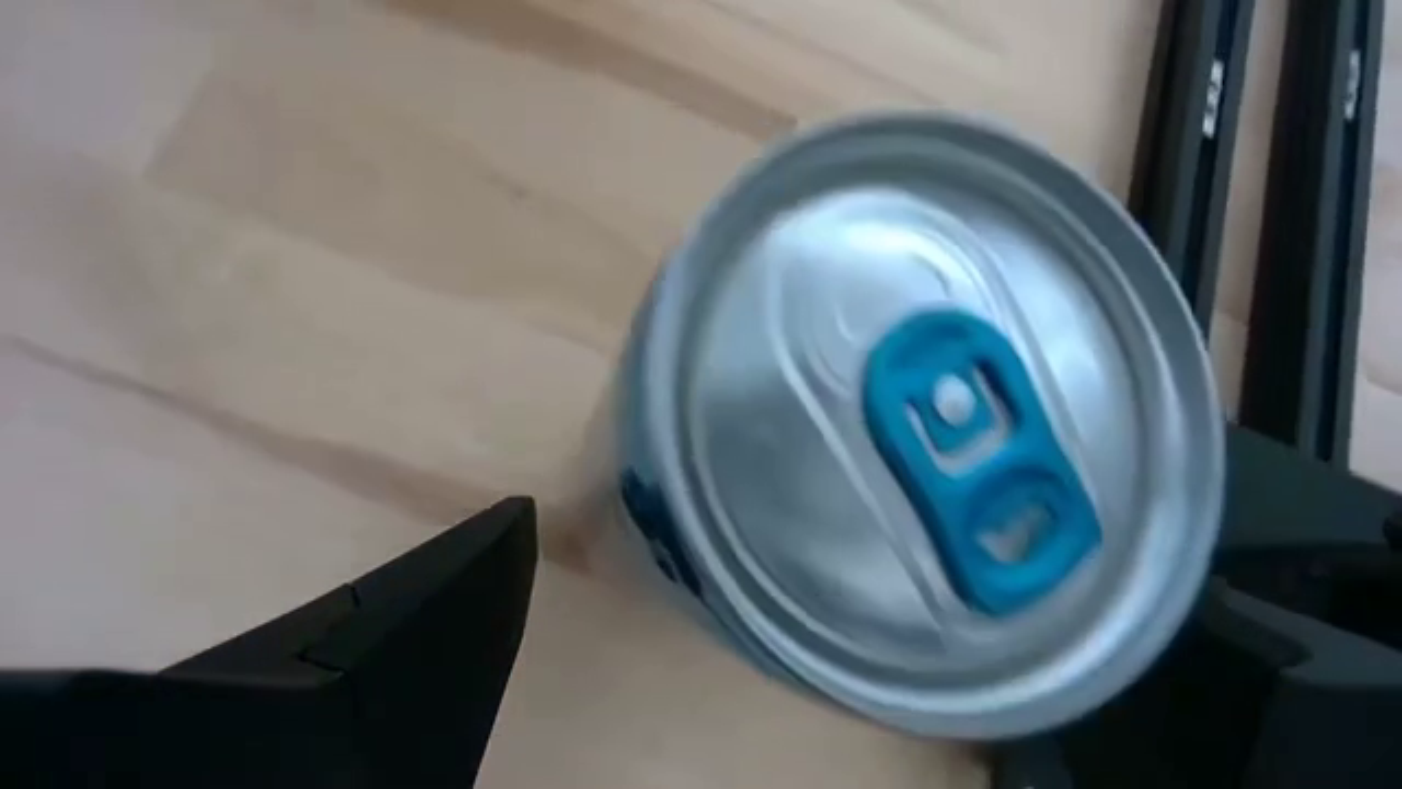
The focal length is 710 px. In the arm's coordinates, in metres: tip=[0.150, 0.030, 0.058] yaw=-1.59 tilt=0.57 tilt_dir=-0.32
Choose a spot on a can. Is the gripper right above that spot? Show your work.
Can: at (923, 419)
Where the gripper would land: (763, 518)
Offset right in the image ~ -0.002 m
Offset up in the image ~ 0.007 m
Image right, in the arm's axes = (cos(yaw), sin(yaw)) = (cos(-1.59), sin(-1.59)) = (-0.019, -1.000)
Image up, in the arm's axes = (-sin(yaw), cos(yaw)) = (1.000, -0.019)
Move = offset right * image right + offset up * image up = -0.002 * (-0.019, -1.000) + 0.007 * (1.000, -0.019) = (0.007, 0.002) m
Target = tip + move = (0.150, 0.030) + (0.007, 0.002) = (0.157, 0.032) m
Length of the move = sqrt(0.007**2 + 0.002**2) = 0.007 m
Lined up (within 0.02 m)? 0.007 < 0.02, so yes
